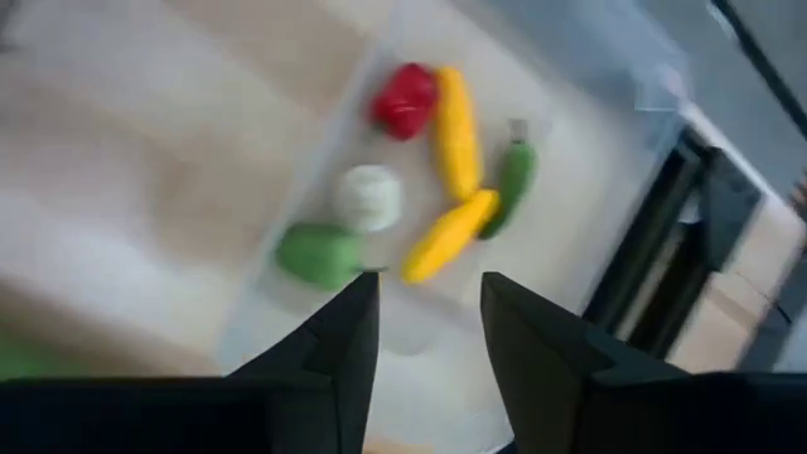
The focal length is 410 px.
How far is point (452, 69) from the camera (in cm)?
20.0
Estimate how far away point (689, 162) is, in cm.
25.3
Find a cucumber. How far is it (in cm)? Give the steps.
Location: (520, 159)
Endpoints: (498, 231), (525, 143)
Apparent size = sqrt((525 - 498)**2 + (231 - 143)**2) = 92 px
Actual size ~ 4.8 cm
Distance = focal length * actual size / apparent size = 410 * 4.8 / 92 = 21.4 cm
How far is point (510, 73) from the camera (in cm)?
21.7
